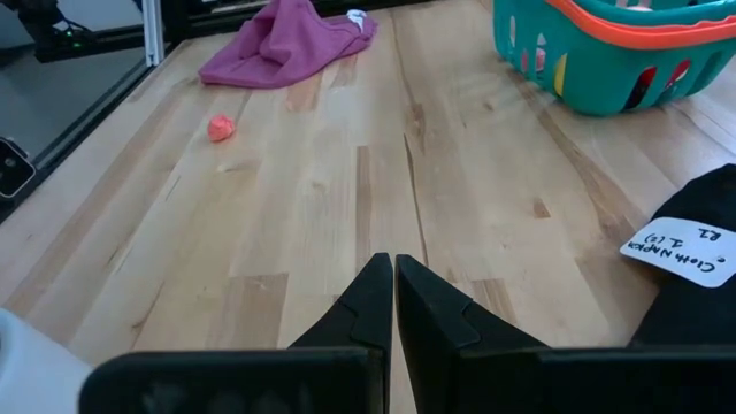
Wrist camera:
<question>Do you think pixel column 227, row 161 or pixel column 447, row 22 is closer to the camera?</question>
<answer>Of pixel column 227, row 161 and pixel column 447, row 22, the camera is closer to pixel column 227, row 161.</answer>
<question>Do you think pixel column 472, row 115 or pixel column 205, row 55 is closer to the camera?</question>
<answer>Of pixel column 472, row 115 and pixel column 205, row 55, the camera is closer to pixel column 472, row 115.</answer>
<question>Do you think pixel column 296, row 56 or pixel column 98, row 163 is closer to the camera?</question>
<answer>Of pixel column 296, row 56 and pixel column 98, row 163, the camera is closer to pixel column 98, row 163.</answer>
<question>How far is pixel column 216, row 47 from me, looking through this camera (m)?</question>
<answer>From the lens, pixel column 216, row 47 is about 0.611 m away.</answer>
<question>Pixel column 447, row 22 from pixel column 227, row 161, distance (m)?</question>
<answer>Measured in 3D, the distance from pixel column 447, row 22 to pixel column 227, row 161 is 0.392 m.</answer>
